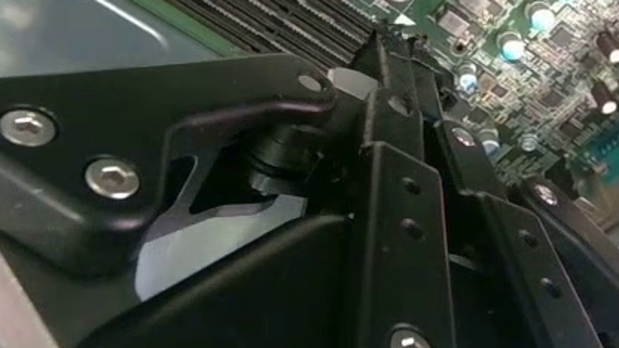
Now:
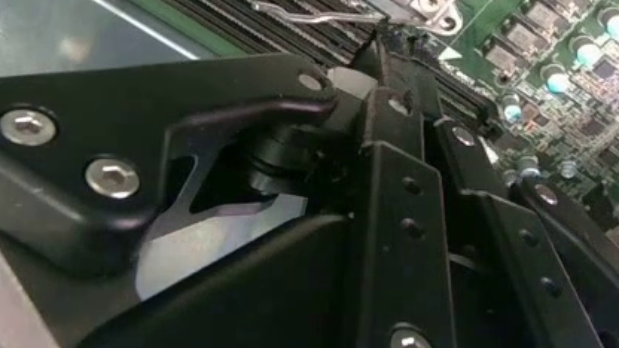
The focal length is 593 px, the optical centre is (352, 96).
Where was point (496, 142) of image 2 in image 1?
[450, 111]
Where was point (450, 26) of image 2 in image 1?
out of view
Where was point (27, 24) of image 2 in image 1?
out of view
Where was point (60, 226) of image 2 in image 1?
on the gripper
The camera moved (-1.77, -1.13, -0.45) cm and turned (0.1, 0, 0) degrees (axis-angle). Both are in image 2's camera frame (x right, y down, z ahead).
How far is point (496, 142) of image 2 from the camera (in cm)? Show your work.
In image 1: (450, 111)
Lens distortion: small
With the camera's turn undone = (450, 111) rotated by (-0.1, 0, 0) degrees = (450, 112)
Disparity in x = 450 - 496 = -46 px
Pixels from centre = 450 - 352 = 98 px
Depth = (focal length × move right - pixels from centre × move ahead) / disparity = (593 × (-1.77) - 98 × (-0.45)) / (-46) = (-1049.61 - (-44.1)) / (-46) = -1005.51 / (-46) = 21.9 cm
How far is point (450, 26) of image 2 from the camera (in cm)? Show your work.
In image 1: out of view, so can't triangulate
Depth ≈ 21.5 cm
